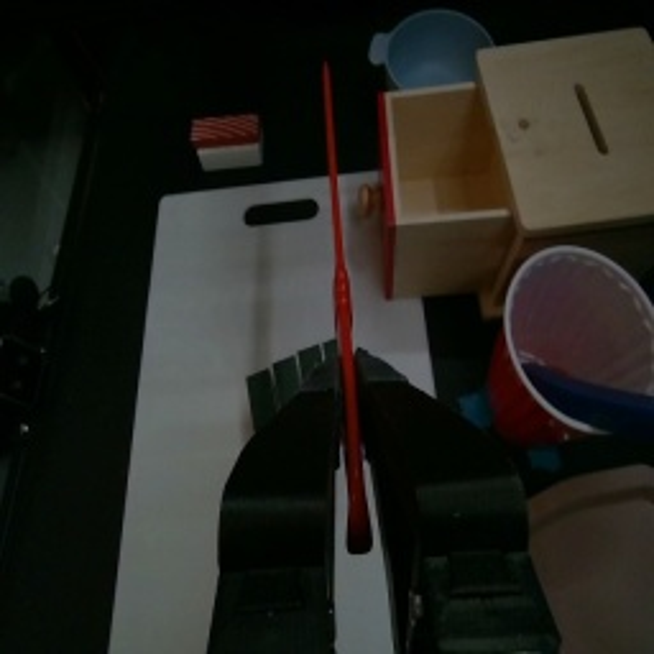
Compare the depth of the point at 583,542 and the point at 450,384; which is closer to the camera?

The point at 583,542.

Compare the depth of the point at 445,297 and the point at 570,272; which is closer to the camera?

The point at 570,272.

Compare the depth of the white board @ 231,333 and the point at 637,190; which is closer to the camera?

The point at 637,190.

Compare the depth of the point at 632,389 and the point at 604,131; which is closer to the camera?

The point at 632,389.

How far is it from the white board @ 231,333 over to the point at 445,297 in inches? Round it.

8in.

